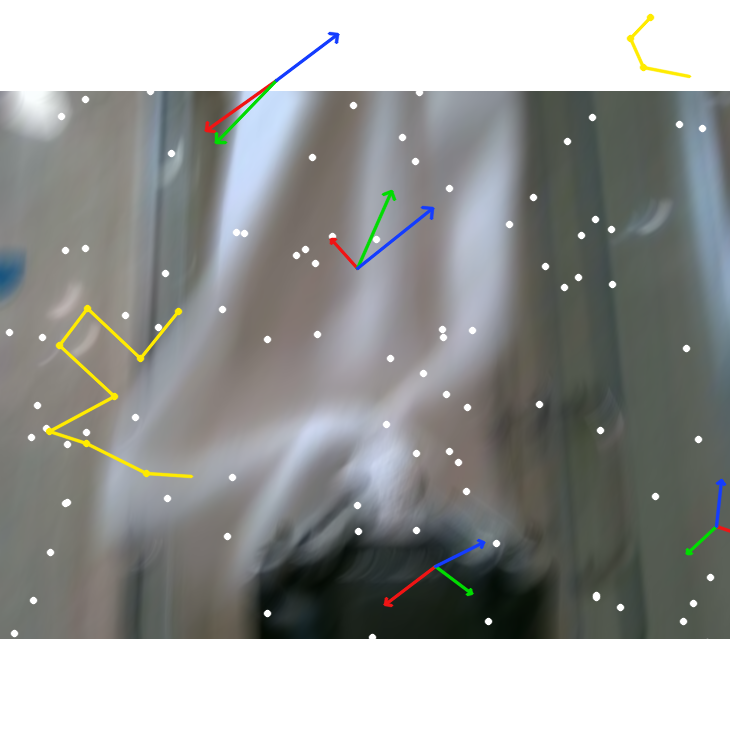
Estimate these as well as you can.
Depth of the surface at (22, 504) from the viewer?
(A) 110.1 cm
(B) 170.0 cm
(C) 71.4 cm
C
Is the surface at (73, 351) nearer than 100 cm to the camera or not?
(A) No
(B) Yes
B
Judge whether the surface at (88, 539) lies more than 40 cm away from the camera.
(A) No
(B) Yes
B
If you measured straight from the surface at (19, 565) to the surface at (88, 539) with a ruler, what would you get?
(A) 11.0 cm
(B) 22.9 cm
A
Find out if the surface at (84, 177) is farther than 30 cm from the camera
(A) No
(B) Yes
B
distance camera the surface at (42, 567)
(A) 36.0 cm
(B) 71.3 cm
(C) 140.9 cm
B
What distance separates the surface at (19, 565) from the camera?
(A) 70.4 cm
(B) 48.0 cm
A
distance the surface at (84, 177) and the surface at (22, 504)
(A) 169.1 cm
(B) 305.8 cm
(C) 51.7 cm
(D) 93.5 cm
C
